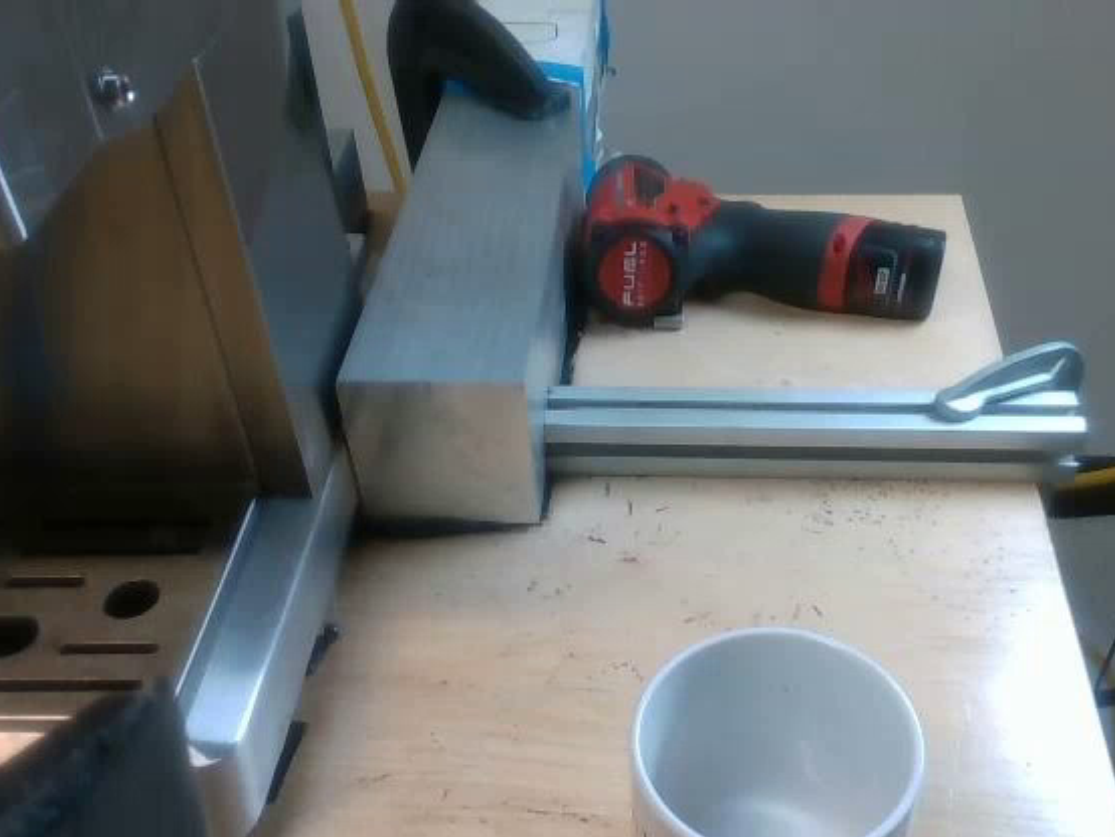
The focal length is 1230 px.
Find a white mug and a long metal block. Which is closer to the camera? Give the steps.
White mug: at (779, 777), depth ≈ 42.8 cm
Long metal block: at (453, 343), depth ≈ 52.4 cm
Comparison: 42.8 < 52.4
Closer to the camera: white mug
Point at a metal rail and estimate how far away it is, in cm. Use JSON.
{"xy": [806, 425], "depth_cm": 56.1}
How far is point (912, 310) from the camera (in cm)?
66.4
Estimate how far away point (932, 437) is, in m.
0.557
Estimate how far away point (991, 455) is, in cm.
56.8
